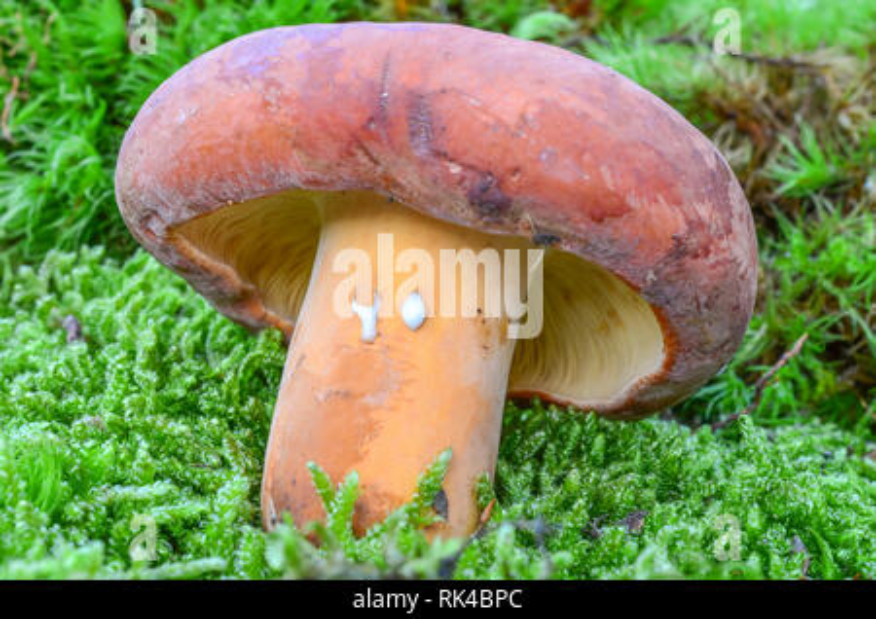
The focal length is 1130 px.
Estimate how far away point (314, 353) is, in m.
0.18
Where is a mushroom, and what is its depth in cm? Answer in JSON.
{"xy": [419, 187], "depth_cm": 16.0}
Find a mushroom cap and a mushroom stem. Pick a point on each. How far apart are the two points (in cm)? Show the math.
Mushroom cap: at (454, 170), depth ≈ 15.7 cm
Mushroom stem: at (388, 378), depth ≈ 18.0 cm
Gap in the image plane ≈ 3.2 cm
Depth gap = 18.0 - 15.7 = 2.3 cm
Straight-line distance = sqrt(gap in the image plane^2 + depth gap^2) = sqrt(3.2^2 + 2.3^2) = 3.9 cm
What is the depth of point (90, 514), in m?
0.17
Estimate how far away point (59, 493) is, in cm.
17.6
